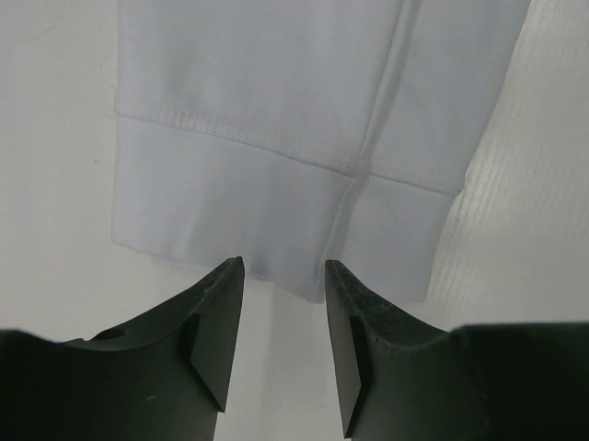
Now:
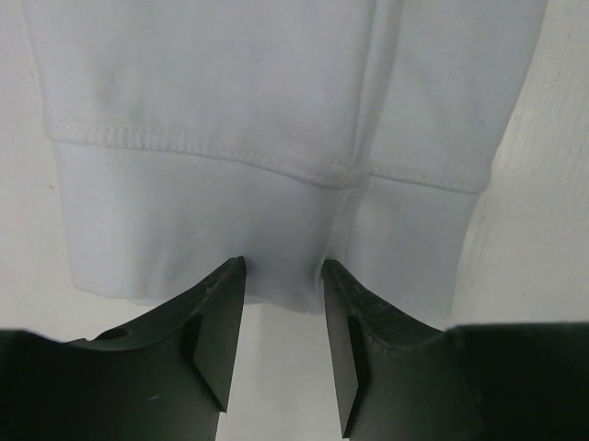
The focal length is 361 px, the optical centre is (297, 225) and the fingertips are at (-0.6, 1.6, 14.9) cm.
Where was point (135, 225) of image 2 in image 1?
[172, 196]
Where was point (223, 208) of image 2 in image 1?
[247, 189]
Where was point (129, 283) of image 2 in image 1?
[158, 242]
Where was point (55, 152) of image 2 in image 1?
[120, 126]
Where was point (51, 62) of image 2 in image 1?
[130, 55]
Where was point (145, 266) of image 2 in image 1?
[174, 234]
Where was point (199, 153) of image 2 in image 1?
[237, 139]
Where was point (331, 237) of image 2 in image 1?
[336, 222]
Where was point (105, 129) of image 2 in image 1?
[167, 110]
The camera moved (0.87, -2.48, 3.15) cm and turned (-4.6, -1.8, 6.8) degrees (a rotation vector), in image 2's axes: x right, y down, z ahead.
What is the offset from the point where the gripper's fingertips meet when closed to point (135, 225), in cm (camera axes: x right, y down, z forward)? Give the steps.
Match in image 1: (172, 196)
Lens distortion: small
Corrected for the turn = (172, 196) rotated by (4.6, 1.8, -6.8) degrees = (179, 181)
Disparity in x = 179 - 135 = 44 px
Pixels from centre = 179 - 297 = -118 px
Depth = (focal length * move right - pixels from centre * move ahead) / disparity = (361 * 0.87 - (-118) * 3.15) / 44 = (314.07 - (-371.7)) / 44 = 685.77 / 44 = 15.6 cm
Right of the camera = (x - centre x) * depth / focal length = (135 - 297) * 15.6 / 361 = -7.0 cm
Down from the camera = (y - centre y) * depth / focal length = (225 - 225) * 15.6 / 361 = 0.0 cm
From the fingertips = (right, down, depth) - fingertips = (-7.0, 0.0, 15.6) - (-0.6, 1.6, 14.9) = (-6.4, -1.6, 0.7) cm
If I closed now, would that point be between the fingertips? no
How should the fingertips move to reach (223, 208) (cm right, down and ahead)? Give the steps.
Match in image 1: (247, 189)
Lens distortion: small
Corrected for the turn = (247, 189) rotated by (4.6, 1.8, -6.8) degrees = (252, 165)
Disparity in y = 165 - 208 = -43 px
Pixels from centre = 165 - 225 = -60 px
Depth = (focal length * move down - pixels from centre * move ahead) / disparity = (361 * (-2.48) - (-60) * 3.15) / (-43) = (-895.28 - (-189)) / (-43) = -706.28 / (-43) = 16.4 cm
Right of the camera = (x - centre x) * depth / focal length = (223 - 297) * 16.4 / 361 = -3.4 cm
Down from the camera = (y - centre y) * depth / focal length = (208 - 225) * 16.4 / 361 = -0.8 cm
From the fingertips = (right, down, depth) - fingertips = (-3.4, -0.8, 16.4) - (-0.6, 1.6, 14.9) = (-2.8, -2.4, 1.5) cm
If I closed now, would that point be between the fingertips? no
